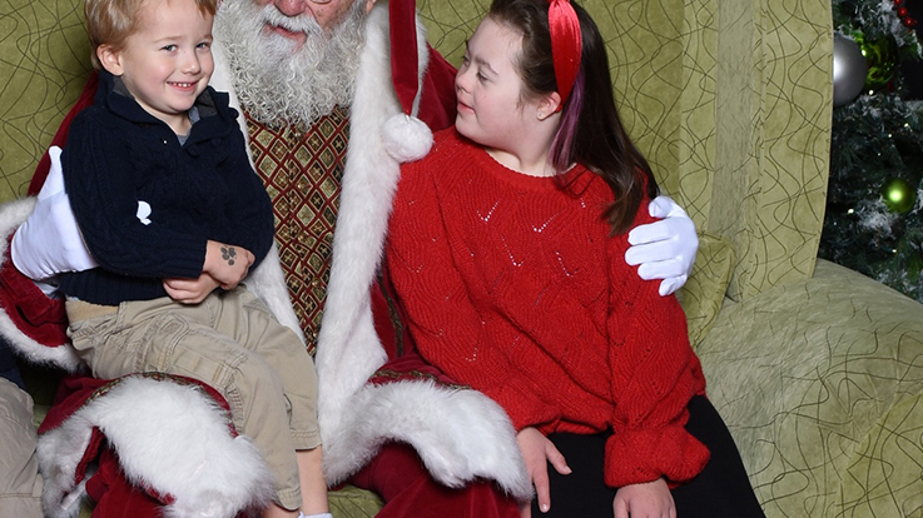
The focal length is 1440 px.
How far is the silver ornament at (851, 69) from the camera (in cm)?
311.9
